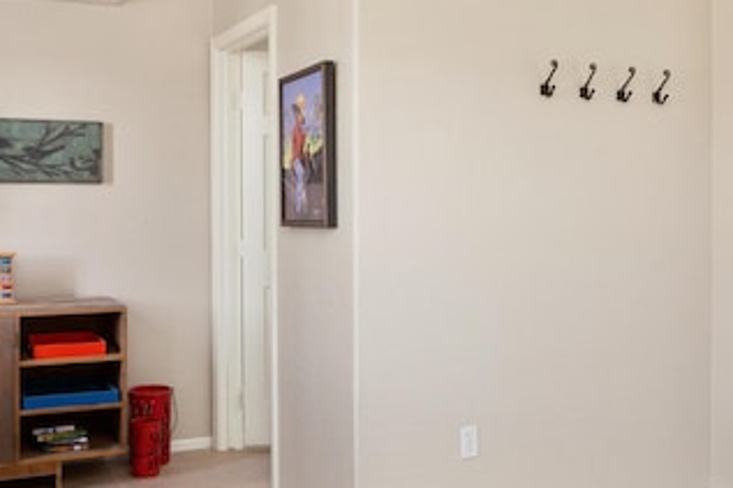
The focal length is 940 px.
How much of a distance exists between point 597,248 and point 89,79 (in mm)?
2493

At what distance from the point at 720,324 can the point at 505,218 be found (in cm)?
113

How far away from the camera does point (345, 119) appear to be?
10.7 feet

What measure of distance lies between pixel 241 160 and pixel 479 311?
1.79 meters

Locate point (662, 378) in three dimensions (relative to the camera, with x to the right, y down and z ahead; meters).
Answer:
(1.20, 0.54, 3.80)

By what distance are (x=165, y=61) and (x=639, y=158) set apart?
233 cm

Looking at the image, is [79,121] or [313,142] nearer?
[313,142]

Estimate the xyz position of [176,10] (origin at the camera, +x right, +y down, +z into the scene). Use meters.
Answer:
(-0.94, -1.16, 4.60)

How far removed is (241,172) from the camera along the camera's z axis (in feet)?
15.4

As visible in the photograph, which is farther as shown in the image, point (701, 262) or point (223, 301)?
point (223, 301)

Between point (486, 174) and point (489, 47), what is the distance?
1.52 feet

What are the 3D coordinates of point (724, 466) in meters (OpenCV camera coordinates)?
(1.47, 0.91, 3.87)

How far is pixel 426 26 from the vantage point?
10.7 feet

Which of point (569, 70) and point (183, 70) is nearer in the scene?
point (569, 70)

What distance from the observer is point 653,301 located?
12.4ft

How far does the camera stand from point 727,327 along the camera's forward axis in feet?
12.6

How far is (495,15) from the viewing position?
11.1 feet

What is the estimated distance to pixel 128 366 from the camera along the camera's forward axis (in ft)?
14.7

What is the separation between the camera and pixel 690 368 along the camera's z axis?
3869 mm

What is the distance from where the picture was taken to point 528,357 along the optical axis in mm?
3504

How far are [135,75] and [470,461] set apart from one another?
8.09 ft
